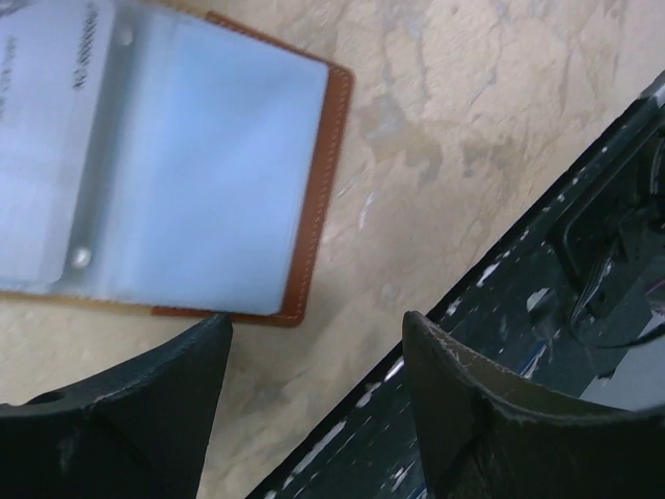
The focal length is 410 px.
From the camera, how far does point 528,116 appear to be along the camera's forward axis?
0.214 meters

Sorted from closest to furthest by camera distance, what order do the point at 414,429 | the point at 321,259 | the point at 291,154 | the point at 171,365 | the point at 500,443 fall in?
the point at 500,443 < the point at 171,365 < the point at 291,154 < the point at 321,259 < the point at 414,429

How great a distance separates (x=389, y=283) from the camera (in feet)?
0.607

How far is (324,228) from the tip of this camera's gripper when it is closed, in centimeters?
4.0

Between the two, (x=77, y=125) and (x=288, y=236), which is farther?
(x=288, y=236)

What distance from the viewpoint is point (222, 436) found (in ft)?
0.516

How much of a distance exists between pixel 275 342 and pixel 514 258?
0.135 m

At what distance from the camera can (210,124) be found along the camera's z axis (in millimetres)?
133

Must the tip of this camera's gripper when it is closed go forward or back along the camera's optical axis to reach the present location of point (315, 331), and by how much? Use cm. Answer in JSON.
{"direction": "forward", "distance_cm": 2.2}

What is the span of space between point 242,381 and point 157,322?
0.132 feet

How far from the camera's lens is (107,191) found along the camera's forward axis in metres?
0.123

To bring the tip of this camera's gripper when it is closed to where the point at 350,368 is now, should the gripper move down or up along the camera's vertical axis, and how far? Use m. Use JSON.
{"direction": "down", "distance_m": 0.027}

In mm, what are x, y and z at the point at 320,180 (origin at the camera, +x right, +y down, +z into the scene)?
(-7, -29, 163)

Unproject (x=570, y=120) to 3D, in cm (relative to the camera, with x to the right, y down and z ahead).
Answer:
(13.4, -7.6, 23.0)

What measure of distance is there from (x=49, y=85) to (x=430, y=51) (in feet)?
0.487

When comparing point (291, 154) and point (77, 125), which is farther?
point (291, 154)

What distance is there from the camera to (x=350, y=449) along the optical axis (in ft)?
0.589

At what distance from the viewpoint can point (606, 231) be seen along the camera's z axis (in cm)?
23.6

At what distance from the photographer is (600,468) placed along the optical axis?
0.150ft

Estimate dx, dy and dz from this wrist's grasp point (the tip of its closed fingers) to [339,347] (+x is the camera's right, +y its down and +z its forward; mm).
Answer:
(9, 16, 28)

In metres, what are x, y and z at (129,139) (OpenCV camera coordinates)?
(-0.065, -0.035, 0.124)

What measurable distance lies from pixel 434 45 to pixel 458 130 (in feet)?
0.131

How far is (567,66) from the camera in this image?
22.4cm

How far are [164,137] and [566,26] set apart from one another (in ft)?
0.728

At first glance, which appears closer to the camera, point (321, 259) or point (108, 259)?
point (108, 259)

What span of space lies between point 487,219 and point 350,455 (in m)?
0.133

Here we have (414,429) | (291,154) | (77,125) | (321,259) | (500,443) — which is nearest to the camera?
(500,443)
